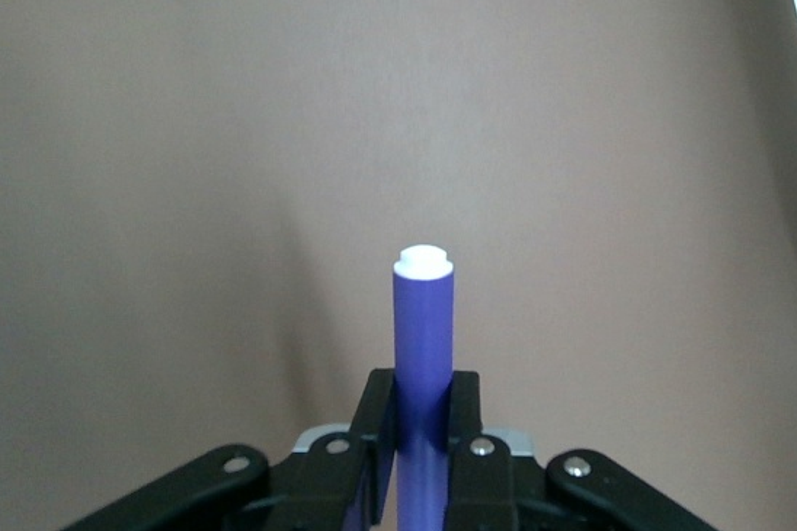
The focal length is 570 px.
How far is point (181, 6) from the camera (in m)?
0.384
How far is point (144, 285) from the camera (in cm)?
38.3
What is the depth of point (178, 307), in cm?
38.7
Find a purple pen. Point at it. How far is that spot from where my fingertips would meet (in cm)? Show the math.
Where the fingertips would meet: at (422, 405), depth ≈ 16.4 cm
Purple pen: at (422, 325), depth ≈ 14.0 cm
Forward = object depth - fingertip depth = 14.0 - 16.4 = -2.4 cm
Right of the fingertips ≈ 0.1 cm
Down from the fingertips ≈ -2.9 cm
Distance = √(forward² + right² + down²) = √((-2.4)² + 0.1² + (-2.9)²) = 3.8 cm
